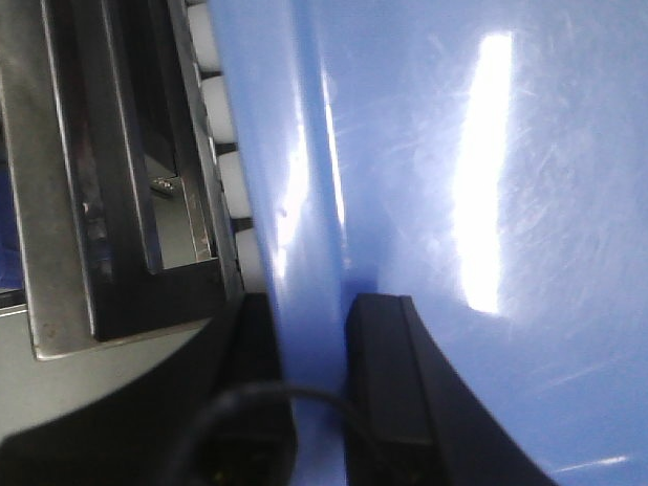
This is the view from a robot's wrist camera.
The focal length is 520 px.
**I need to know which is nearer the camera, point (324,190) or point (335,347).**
Point (335,347) is closer.

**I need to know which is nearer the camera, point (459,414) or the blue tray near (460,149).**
Point (459,414) is closer.

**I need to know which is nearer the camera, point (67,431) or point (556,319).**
Point (67,431) is closer.

